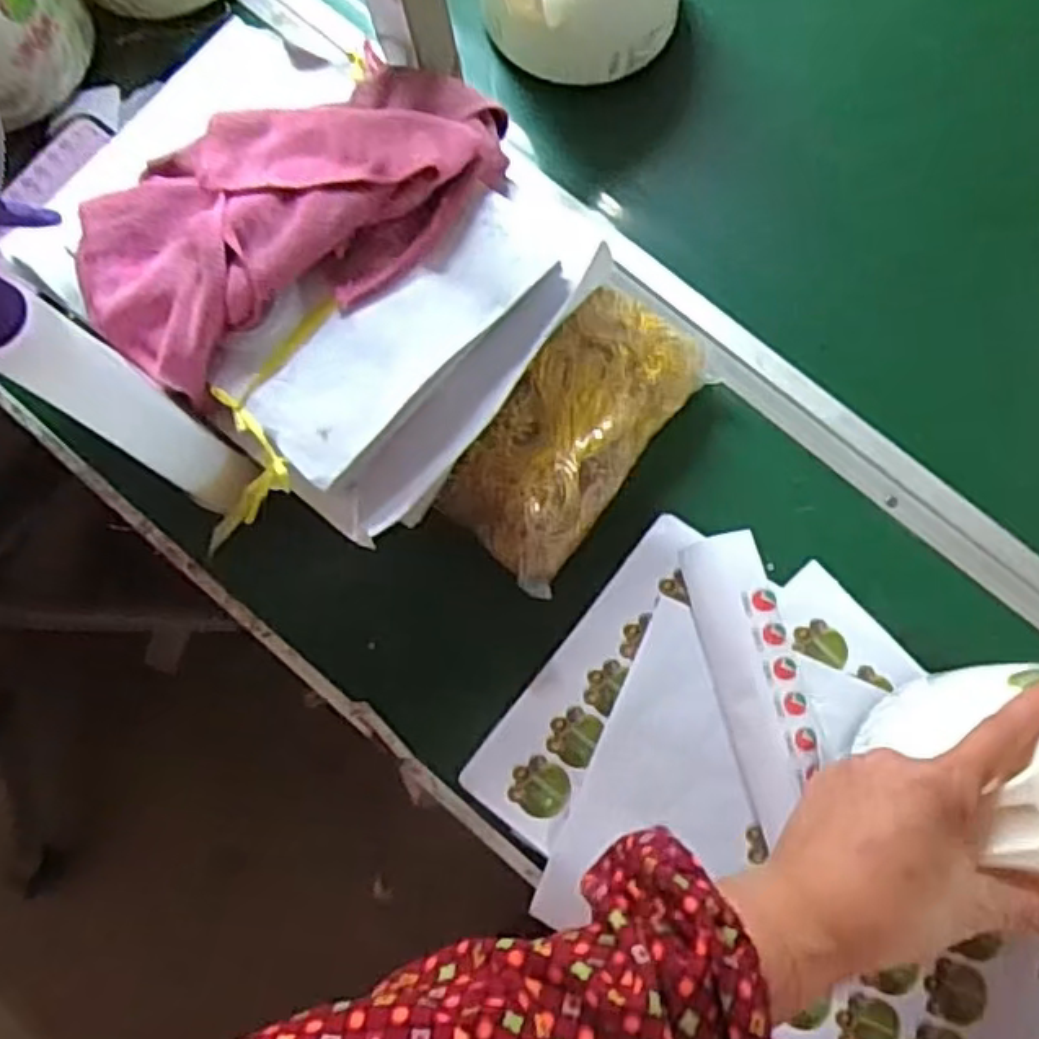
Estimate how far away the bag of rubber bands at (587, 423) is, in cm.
57.5
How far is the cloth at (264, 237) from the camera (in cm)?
50.3
